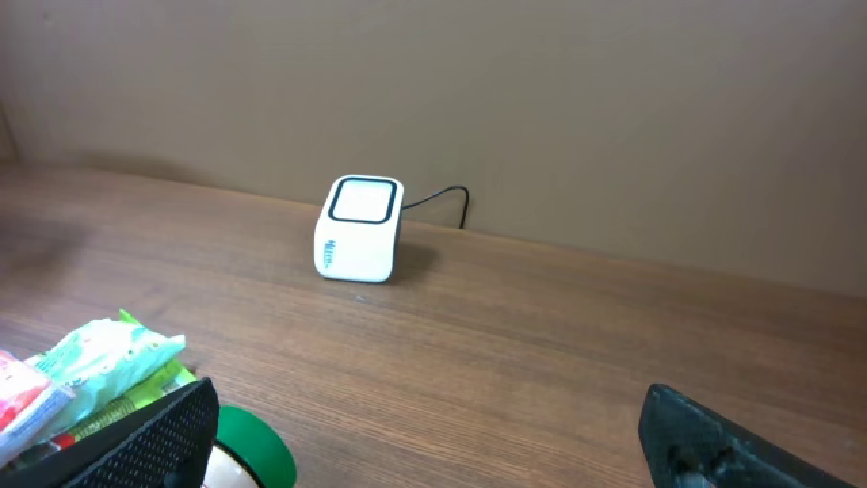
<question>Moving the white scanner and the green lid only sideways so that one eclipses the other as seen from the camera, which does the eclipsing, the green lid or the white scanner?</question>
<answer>The green lid</answer>
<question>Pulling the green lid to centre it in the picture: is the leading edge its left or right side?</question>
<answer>Right</answer>
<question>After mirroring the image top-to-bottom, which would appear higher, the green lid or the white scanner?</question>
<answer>The green lid</answer>
